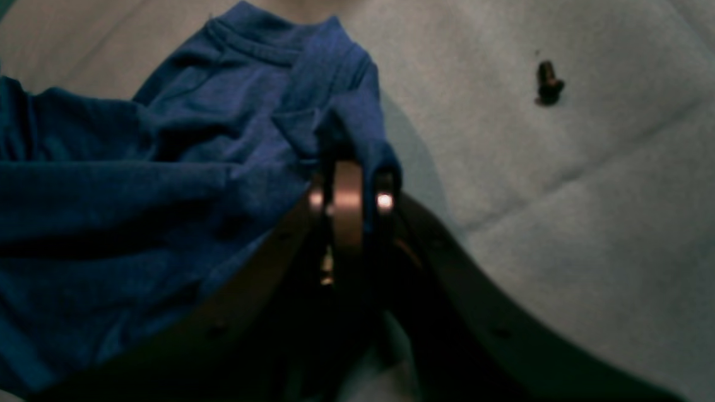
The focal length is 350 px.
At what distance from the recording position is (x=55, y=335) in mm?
164

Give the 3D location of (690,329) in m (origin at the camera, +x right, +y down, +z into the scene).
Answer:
(0.102, 0.039, 0.103)

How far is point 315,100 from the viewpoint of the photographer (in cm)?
13.4

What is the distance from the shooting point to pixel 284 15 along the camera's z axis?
0.174 m

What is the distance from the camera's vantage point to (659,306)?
106 mm

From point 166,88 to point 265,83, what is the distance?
0.057m

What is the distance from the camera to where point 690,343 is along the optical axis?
4.02 inches

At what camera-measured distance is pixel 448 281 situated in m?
0.070

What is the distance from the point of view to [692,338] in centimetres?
10.2

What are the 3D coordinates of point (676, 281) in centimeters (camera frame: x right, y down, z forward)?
(10.0, 2.5, 10.6)

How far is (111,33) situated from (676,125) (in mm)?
308

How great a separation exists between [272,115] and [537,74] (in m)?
0.104

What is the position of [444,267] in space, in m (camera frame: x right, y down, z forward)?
(0.019, 0.014, 0.074)

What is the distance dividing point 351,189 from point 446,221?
2.06 inches

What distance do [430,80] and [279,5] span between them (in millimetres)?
93

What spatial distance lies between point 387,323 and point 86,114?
0.204 meters

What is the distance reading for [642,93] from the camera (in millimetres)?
119

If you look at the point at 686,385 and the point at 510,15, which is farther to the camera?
the point at 510,15

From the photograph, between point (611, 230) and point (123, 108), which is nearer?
point (611, 230)

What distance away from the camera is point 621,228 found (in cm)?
11.3
